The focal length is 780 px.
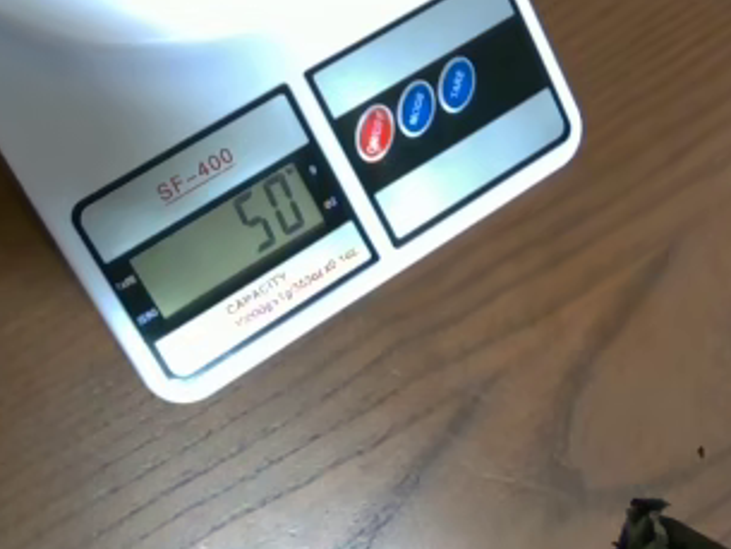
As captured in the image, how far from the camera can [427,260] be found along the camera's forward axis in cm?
24.6

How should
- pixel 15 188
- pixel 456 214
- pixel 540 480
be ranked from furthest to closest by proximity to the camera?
1. pixel 540 480
2. pixel 456 214
3. pixel 15 188

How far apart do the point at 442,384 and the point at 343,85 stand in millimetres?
96

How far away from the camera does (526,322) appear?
10.08 inches

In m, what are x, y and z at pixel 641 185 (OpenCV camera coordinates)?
(0.089, -0.029, 0.272)

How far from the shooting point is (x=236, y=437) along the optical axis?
0.734 ft

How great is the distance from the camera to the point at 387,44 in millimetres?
220

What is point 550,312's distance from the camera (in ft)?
0.85

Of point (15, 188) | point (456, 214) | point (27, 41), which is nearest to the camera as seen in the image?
point (27, 41)

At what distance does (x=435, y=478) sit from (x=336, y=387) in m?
0.04

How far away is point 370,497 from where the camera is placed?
0.24m

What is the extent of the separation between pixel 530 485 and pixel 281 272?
10.9cm

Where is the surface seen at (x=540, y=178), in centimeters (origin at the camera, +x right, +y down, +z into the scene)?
(5.1, -2.9, 24.2)

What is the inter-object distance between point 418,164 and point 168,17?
8.0 centimetres

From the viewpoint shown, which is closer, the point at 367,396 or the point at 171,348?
the point at 171,348

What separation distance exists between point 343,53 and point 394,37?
16 millimetres

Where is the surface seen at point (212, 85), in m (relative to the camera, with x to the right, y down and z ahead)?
(-0.041, -0.050, 0.201)

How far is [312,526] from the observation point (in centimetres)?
23.0

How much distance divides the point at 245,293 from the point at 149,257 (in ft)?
0.09

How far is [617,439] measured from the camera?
265 millimetres

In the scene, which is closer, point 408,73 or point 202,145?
point 202,145

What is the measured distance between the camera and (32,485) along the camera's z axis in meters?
0.20

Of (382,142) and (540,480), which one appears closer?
(382,142)
